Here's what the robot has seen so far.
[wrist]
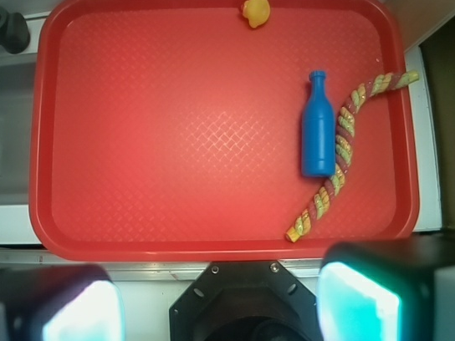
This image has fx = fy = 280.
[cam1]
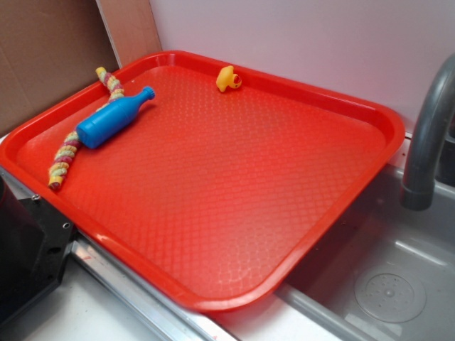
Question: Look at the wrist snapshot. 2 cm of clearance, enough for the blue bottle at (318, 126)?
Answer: Nope.

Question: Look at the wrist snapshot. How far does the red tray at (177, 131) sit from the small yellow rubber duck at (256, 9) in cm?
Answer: About 15.9 cm, straight-line.

